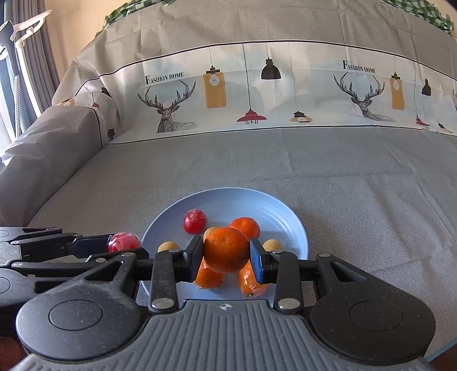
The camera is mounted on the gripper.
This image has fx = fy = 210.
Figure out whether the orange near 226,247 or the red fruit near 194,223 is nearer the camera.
The orange, by the look of it.
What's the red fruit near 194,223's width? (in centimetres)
Something like 3.0 cm.
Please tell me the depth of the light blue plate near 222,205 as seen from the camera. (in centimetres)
About 30.7 cm.
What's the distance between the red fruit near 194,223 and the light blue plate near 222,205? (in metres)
Estimated: 0.055 m.
